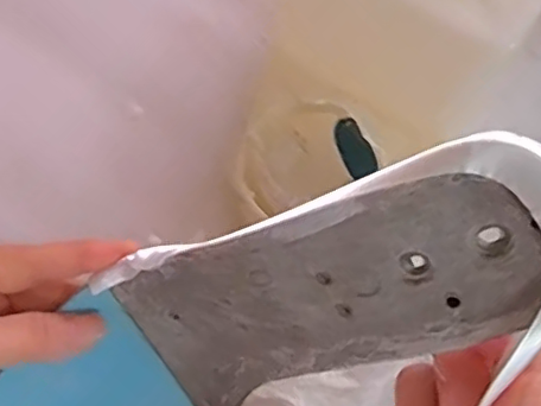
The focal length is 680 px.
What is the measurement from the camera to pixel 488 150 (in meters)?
0.168

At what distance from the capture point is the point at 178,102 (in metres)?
0.370

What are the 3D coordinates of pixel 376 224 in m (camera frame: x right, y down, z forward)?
(0.029, 0.006, 0.187)

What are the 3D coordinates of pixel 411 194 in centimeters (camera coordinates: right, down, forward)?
(3.6, -0.2, 17.9)

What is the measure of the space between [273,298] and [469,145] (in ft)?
0.270

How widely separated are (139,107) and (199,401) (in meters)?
0.165

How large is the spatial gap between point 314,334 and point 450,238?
5.8 centimetres

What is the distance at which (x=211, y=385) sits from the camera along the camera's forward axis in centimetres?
27.7

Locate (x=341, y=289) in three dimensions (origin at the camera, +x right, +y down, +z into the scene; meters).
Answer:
(0.021, 0.026, 0.203)

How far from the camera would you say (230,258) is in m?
0.218

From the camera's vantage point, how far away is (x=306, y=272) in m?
0.205

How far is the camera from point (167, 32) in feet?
1.247

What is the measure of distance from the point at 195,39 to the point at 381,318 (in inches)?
9.07

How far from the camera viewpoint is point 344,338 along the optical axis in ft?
0.691

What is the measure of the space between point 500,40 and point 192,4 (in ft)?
0.620

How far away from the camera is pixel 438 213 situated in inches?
7.06

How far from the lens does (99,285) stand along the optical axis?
0.872ft

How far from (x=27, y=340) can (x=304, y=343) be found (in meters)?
0.106
